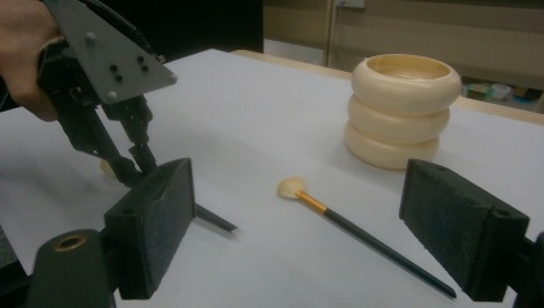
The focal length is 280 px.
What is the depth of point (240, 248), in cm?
22.8
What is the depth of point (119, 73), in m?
0.193
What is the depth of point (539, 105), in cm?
165.3
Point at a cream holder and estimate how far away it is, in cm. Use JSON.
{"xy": [404, 85], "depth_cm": 25.2}
